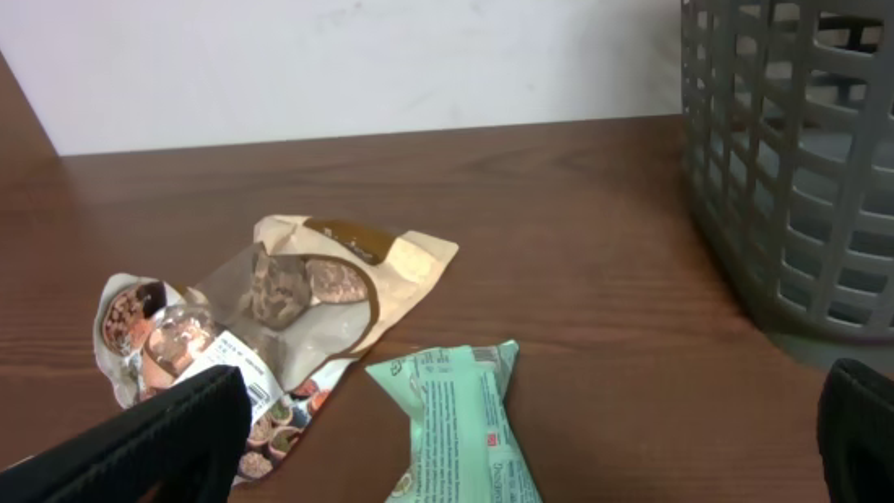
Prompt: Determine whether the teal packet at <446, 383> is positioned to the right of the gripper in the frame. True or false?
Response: False.

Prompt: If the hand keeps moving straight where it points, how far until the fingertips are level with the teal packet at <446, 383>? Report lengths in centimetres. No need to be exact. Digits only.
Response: 12

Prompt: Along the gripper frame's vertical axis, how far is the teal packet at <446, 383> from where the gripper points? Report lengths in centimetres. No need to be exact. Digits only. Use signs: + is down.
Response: 11

